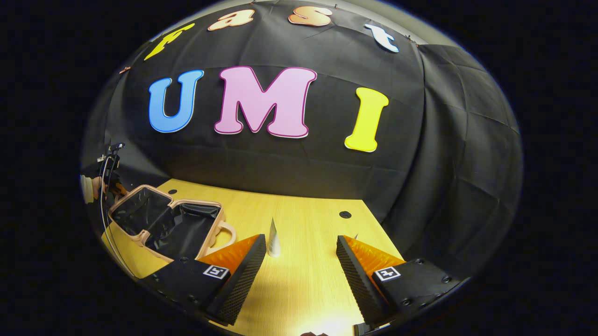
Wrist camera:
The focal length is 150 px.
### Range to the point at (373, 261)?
3.3 in

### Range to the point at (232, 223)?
19.2 in

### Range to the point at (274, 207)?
24.7 in

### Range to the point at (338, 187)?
27.7 in

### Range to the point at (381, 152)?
24.6 in

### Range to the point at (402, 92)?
19.3 in

